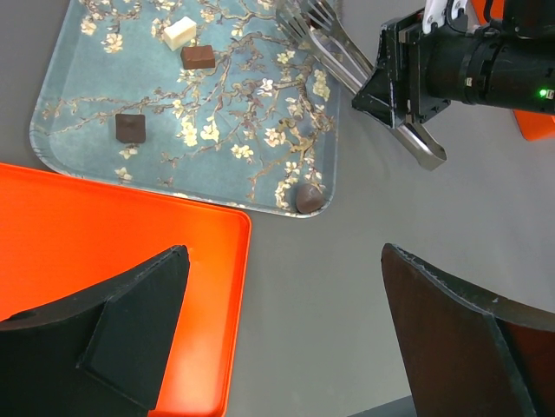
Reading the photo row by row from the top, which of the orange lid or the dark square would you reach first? the dark square
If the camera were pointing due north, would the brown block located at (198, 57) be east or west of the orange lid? east
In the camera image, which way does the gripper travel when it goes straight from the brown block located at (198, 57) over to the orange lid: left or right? left
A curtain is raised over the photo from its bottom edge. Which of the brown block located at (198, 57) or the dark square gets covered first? the dark square
